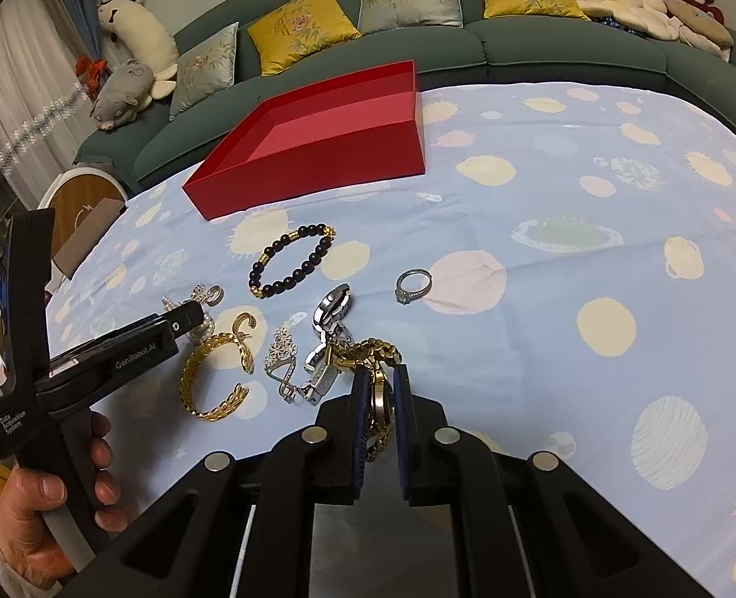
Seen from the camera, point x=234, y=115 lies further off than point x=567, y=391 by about 75 cm.
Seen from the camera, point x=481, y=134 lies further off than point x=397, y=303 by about 8 cm.
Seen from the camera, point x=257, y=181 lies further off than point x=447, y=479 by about 20 cm.
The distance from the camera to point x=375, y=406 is 12 cm.
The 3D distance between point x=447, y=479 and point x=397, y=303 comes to 12 cm.
